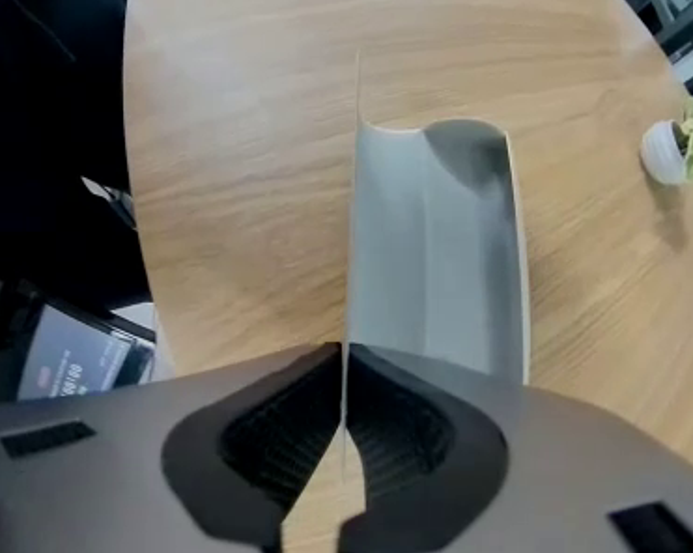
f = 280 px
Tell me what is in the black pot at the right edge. The pot is white; it holds a plant.
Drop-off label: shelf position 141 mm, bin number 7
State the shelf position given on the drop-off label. The shelf position is 141 mm.
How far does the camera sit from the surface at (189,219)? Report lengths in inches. Looks like 5.2 inches.
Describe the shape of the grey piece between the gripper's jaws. It is a long, open trough-like shape with curved sides.
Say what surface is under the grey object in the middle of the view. A wooden tabletop is under the grey object.
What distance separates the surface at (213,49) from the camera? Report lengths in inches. Around 5.3 inches.
